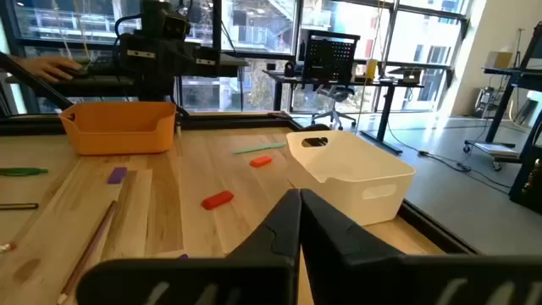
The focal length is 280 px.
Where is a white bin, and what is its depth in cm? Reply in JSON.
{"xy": [369, 194], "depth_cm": 36.4}
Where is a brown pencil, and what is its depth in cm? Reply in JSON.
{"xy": [91, 244], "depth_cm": 31.5}
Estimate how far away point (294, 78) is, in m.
2.539
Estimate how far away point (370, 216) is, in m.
0.388
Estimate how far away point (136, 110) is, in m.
0.616
